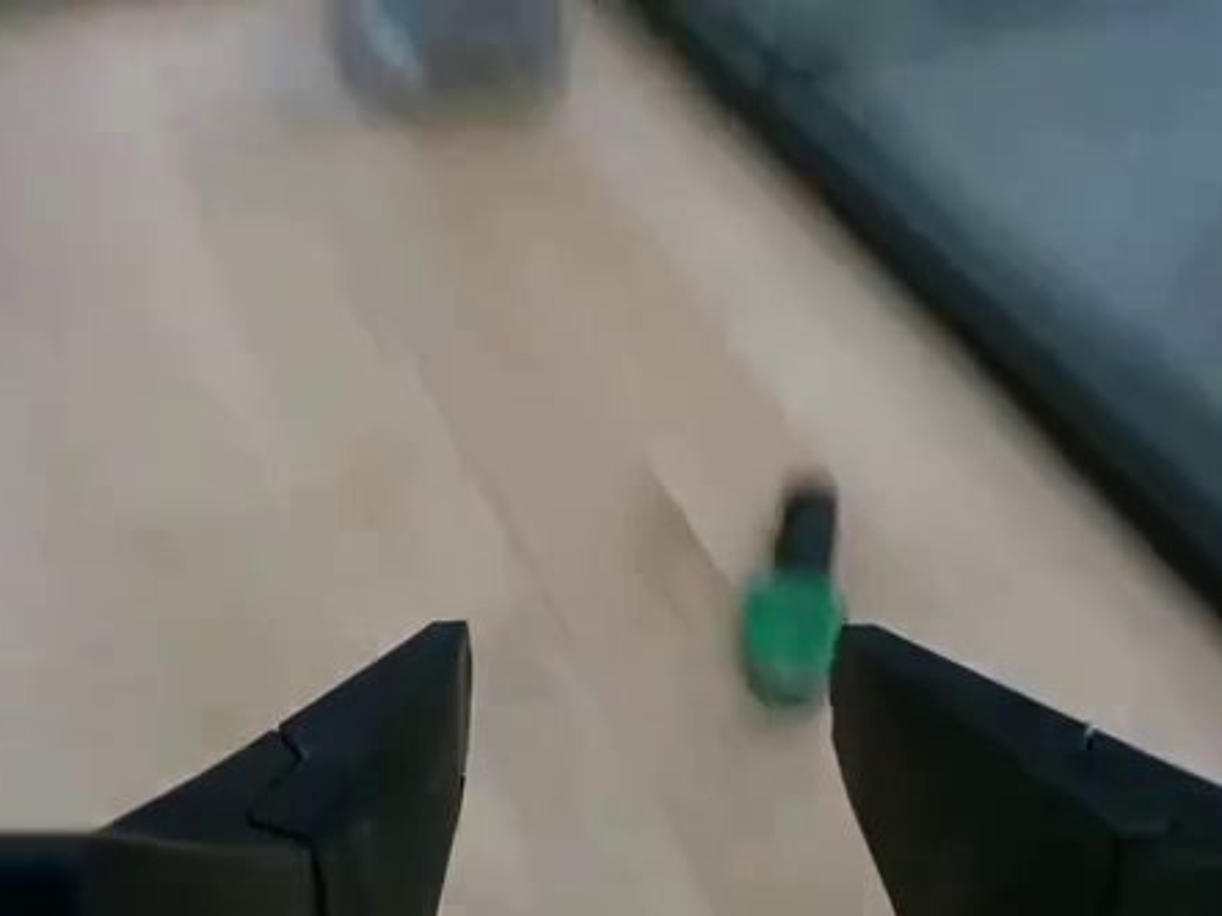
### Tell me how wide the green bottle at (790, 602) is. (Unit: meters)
Just about 0.022 meters.

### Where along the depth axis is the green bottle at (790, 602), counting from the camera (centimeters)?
The green bottle at (790, 602) sits about 22.2 centimeters away.

